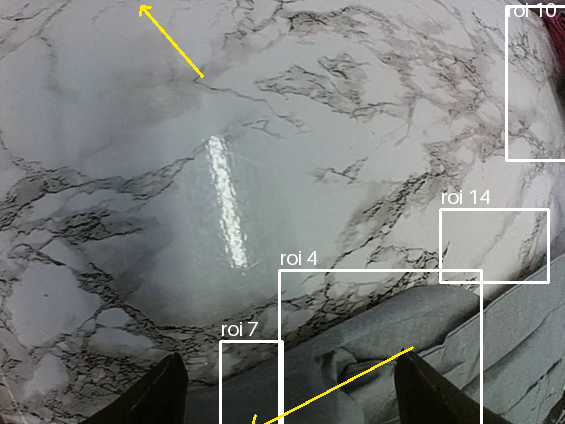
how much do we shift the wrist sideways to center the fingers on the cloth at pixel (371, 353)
4.8 cm to the right
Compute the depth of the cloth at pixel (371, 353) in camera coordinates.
16.1 cm
